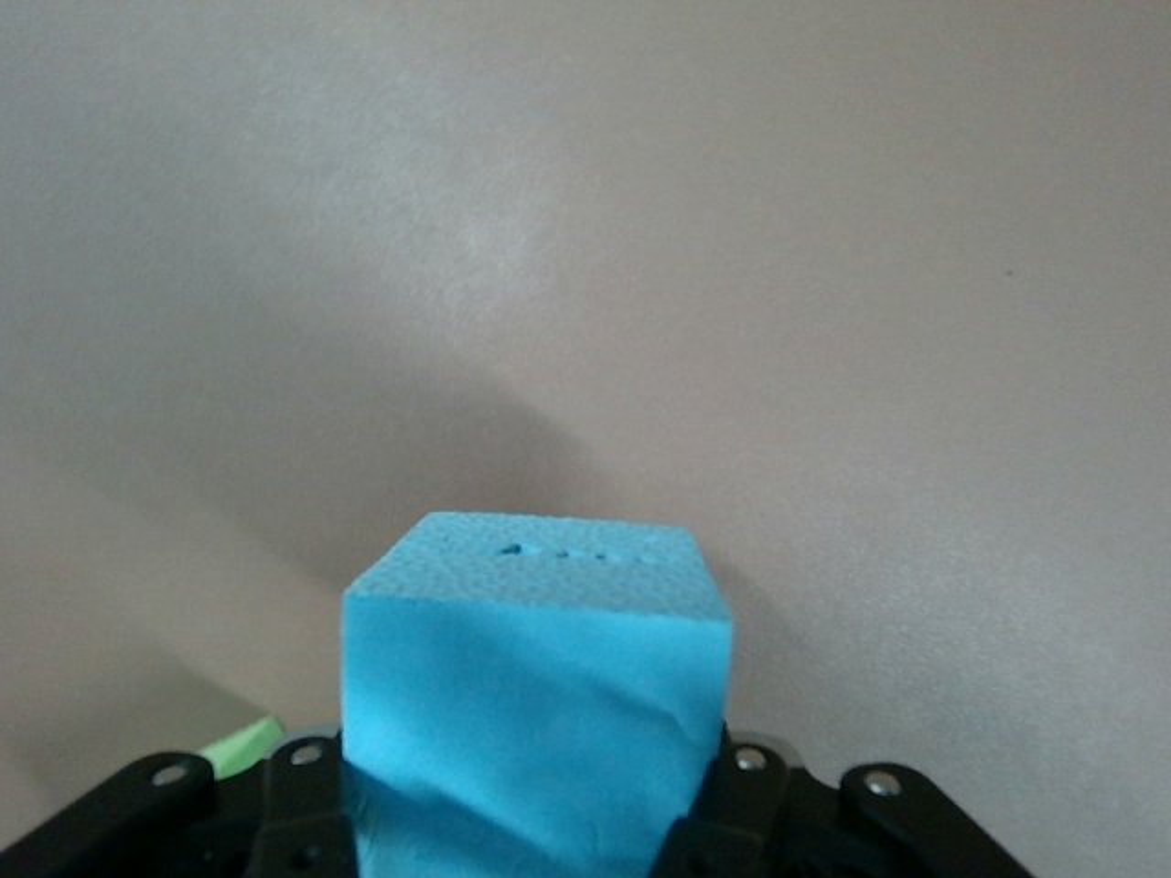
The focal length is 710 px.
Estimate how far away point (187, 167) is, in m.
0.211
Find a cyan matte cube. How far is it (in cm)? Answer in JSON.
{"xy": [535, 663], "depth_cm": 10.5}
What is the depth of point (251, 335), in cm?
21.4
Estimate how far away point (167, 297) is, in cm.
21.4
